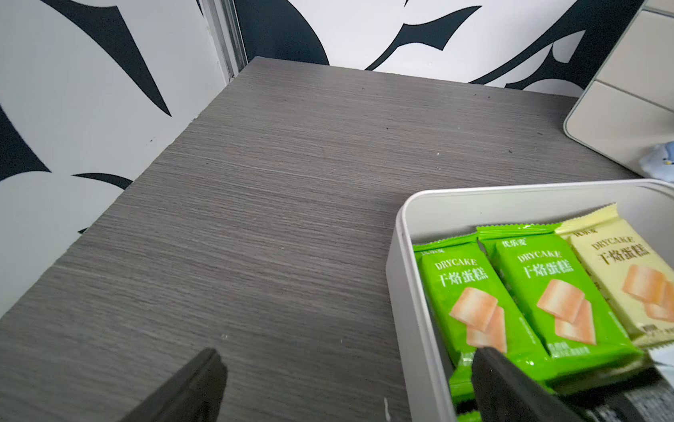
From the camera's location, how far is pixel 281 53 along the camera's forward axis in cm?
44.1

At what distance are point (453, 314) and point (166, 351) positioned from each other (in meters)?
0.167

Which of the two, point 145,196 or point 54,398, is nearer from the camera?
point 54,398

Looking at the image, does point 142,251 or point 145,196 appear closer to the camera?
point 142,251

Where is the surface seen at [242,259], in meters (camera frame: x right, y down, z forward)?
(-0.071, 0.034, 0.202)

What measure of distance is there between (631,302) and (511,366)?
0.415 ft

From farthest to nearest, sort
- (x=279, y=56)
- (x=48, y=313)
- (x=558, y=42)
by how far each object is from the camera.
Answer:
(x=279, y=56) → (x=558, y=42) → (x=48, y=313)

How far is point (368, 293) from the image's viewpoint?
183 millimetres

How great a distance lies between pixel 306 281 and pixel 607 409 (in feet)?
0.530

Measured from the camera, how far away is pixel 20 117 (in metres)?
0.220

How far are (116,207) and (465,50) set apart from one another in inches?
17.69

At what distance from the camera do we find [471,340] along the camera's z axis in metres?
0.130

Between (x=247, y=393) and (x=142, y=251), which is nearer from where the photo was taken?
(x=247, y=393)

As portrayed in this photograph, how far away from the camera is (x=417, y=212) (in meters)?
0.163

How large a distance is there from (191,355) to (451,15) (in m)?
0.444

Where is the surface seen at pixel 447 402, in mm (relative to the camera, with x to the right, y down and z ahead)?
(39, 64, 95)

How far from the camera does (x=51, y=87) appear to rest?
0.236 meters

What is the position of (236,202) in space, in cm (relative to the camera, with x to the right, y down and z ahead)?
(-9.0, -0.7, 24.1)

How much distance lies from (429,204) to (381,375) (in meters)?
0.096

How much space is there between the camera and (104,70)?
27.5cm

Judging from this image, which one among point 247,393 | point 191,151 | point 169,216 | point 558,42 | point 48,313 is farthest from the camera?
point 558,42

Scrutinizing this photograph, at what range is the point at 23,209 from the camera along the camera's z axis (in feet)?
0.754

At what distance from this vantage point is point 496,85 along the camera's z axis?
394 millimetres
